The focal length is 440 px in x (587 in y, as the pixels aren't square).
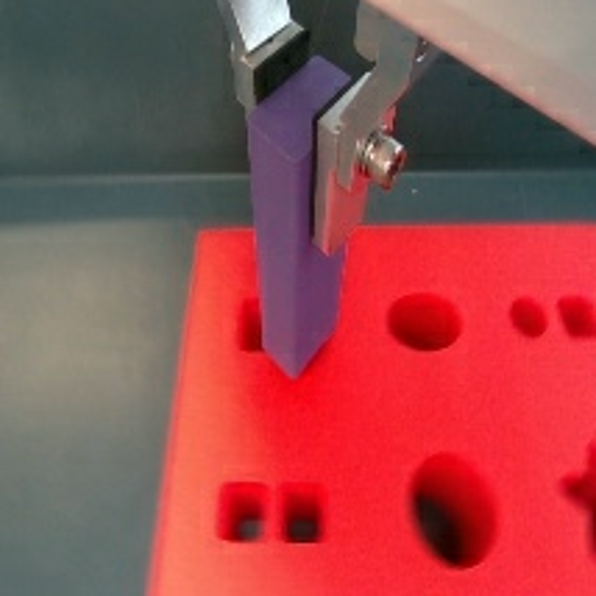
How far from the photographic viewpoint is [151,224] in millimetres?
318

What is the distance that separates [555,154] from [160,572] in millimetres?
337

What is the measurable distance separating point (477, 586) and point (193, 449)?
124 mm

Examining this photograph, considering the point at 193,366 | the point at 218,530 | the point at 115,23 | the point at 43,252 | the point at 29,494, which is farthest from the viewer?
the point at 43,252

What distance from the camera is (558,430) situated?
199mm

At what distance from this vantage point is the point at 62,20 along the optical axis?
0.911ft

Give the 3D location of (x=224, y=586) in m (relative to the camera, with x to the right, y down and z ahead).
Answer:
(-0.029, 0.086, 0.173)

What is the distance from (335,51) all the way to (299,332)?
173 millimetres

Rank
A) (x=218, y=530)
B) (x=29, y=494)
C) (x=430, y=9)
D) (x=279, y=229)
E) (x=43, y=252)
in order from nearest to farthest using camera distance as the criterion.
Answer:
1. (x=430, y=9)
2. (x=279, y=229)
3. (x=218, y=530)
4. (x=29, y=494)
5. (x=43, y=252)

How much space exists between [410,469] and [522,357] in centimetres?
7.2

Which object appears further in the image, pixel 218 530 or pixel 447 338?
pixel 447 338

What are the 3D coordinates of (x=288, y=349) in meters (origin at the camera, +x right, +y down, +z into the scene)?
(-0.004, 0.017, 0.192)

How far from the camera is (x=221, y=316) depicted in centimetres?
22.6

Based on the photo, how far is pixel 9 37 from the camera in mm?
282

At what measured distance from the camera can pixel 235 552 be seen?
17.8cm

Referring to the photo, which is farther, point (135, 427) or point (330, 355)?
point (135, 427)

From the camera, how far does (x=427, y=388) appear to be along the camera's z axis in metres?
0.208

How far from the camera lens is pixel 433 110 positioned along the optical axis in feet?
1.015

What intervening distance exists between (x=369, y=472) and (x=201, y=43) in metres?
0.230

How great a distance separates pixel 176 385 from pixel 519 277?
200mm

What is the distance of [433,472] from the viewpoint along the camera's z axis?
205 mm

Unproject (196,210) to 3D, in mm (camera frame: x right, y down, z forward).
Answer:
(-77, -50, 324)

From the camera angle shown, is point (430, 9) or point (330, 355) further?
point (330, 355)
